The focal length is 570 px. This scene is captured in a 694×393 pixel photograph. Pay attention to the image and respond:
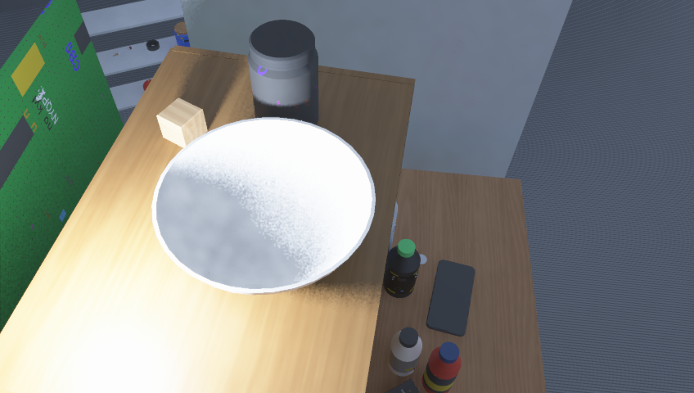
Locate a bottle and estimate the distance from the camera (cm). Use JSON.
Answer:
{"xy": [404, 351], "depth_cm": 92.0}

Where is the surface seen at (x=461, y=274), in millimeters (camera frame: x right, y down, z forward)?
(219, 150, 1101)

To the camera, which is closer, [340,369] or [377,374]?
[340,369]

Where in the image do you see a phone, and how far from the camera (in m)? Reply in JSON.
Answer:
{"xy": [451, 298], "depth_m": 1.068}

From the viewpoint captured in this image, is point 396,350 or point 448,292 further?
point 448,292

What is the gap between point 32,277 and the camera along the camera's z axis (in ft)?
3.178

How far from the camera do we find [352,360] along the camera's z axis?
429 mm

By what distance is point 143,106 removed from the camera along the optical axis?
591mm

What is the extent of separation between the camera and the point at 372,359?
3.276 feet

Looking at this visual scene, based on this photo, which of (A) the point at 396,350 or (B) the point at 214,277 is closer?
(B) the point at 214,277

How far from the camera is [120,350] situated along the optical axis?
1.406 ft

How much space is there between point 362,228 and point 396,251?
22.23 inches

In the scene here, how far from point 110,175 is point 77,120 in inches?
24.31

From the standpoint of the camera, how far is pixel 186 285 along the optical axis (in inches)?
18.27

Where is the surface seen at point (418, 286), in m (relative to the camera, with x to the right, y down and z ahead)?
(0.136, 0.171, 1.092)

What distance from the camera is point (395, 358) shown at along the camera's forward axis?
940 mm

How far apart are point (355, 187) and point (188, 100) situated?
0.225 m

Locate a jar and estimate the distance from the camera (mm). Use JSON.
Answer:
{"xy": [284, 71], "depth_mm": 501}

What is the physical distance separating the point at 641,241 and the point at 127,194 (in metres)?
2.228

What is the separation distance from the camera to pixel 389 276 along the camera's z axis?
103.6 cm
